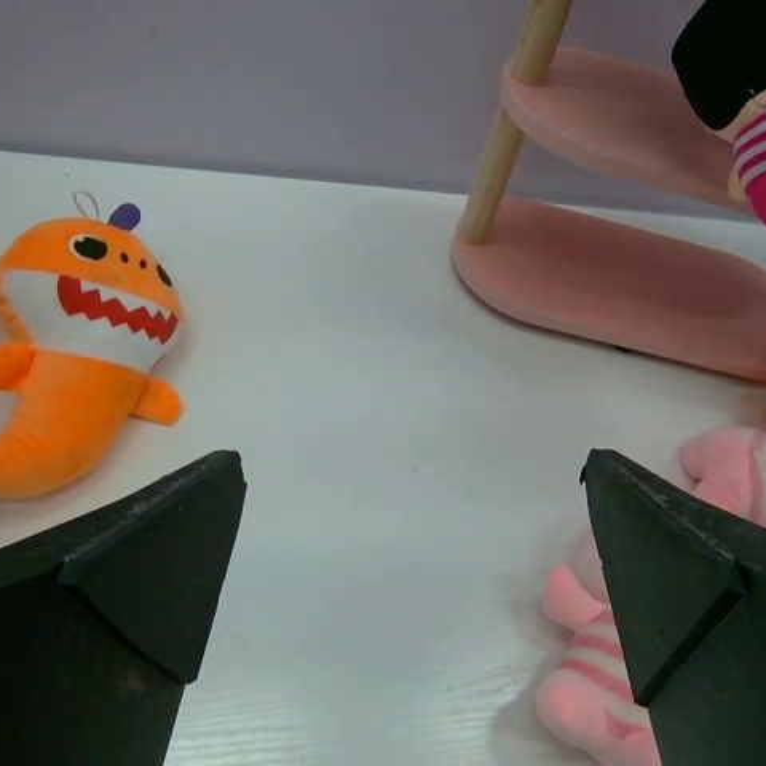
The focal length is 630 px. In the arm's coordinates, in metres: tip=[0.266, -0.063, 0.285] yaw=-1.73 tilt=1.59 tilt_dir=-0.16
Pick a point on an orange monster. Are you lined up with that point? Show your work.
Orange monster: at (88, 304)
Where the gripper would land if it went straight down: (331, 724)
Error right in the picture ≈ -0.189 m
Error up in the picture ≈ 0.222 m
Picture right, in the arm's axes = (cos(yaw), sin(yaw)) = (cos(-1.73), sin(-1.73)) = (-0.159, -0.987)
Picture up, in the arm's axes = (-sin(yaw), cos(yaw)) = (0.987, -0.159)
Move = error right * picture right + error up * picture up = -0.189 * (-0.159, -0.987) + 0.222 * (0.987, -0.159) = (0.249, 0.151) m
New position = tip + move = (0.266, -0.063) + (0.249, 0.151) = (0.515, 0.088) m
Length of the move = sqrt(0.249^2 + 0.151^2) = 0.291 m
Lined up (within 0.02 m)? 0.291 >= 0.02, so no
